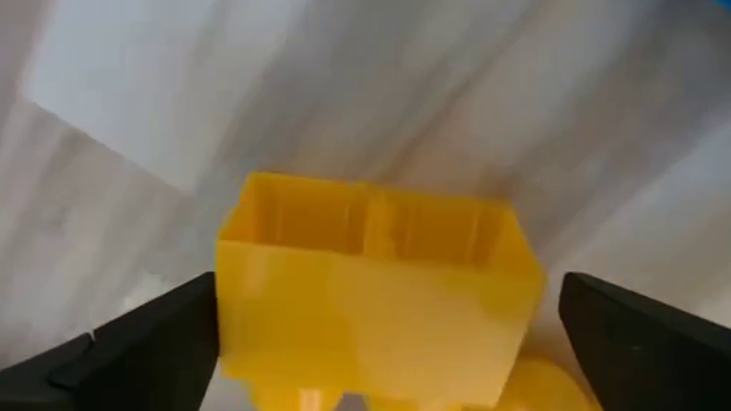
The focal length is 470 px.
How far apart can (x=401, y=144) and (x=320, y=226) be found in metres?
0.026

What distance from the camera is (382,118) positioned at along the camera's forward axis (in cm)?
10.2

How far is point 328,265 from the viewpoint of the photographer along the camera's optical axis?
0.086 meters

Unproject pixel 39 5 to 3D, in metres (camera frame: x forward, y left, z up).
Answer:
(0.092, 0.066, 0.040)

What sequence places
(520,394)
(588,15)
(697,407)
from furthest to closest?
(520,394)
(588,15)
(697,407)

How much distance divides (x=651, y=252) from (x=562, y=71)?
0.179ft

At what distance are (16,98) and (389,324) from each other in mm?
96

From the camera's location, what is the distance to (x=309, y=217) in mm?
103

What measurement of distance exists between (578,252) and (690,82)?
4.5cm

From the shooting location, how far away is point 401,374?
9.5cm

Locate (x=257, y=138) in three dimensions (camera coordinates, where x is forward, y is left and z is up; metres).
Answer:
(0.105, 0.024, 0.015)

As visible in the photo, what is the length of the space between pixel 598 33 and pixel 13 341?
17.9 centimetres

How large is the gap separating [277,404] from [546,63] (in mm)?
91

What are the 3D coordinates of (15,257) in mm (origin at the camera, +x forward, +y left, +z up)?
(124, 96, -14)

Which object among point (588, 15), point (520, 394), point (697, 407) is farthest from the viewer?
point (520, 394)

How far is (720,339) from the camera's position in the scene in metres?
0.071

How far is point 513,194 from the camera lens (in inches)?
4.34

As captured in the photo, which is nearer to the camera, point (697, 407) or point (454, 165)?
point (697, 407)

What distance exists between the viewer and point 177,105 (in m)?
0.102

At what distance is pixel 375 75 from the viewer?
98mm

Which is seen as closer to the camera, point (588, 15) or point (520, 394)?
point (588, 15)

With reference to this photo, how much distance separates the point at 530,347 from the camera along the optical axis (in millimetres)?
134
